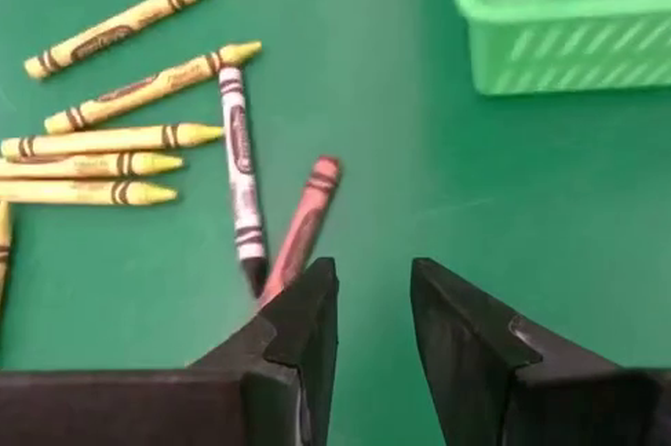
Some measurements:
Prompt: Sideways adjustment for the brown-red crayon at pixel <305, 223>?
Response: 19 mm left to line up with the brown-red crayon at pixel <305, 223>.

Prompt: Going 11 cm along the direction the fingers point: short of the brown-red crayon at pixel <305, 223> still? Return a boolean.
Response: false

